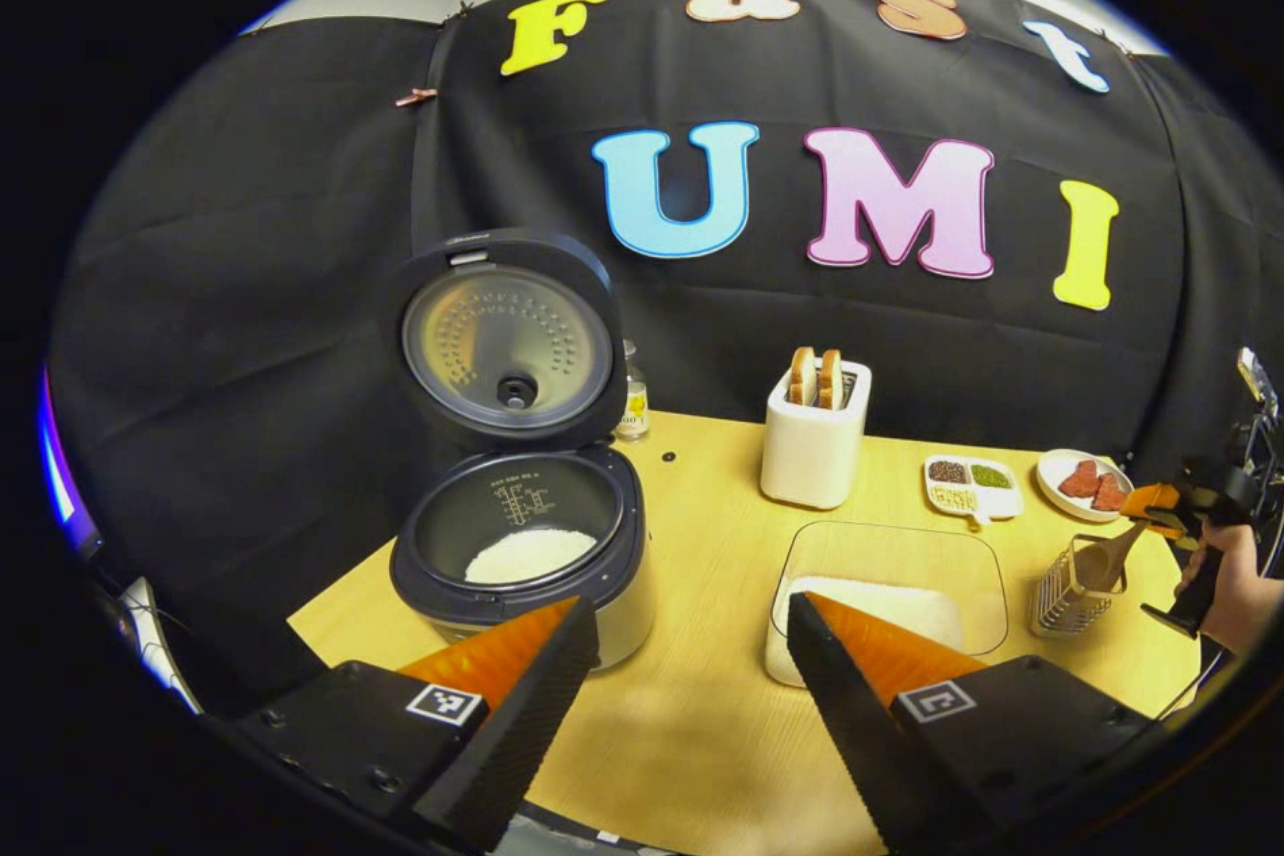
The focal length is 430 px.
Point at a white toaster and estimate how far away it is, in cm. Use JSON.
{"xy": [815, 437], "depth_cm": 51.1}
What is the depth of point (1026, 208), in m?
0.525
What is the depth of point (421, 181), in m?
0.793
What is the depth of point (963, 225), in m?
0.590
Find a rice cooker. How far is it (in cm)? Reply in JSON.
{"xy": [522, 545], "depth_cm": 43.6}
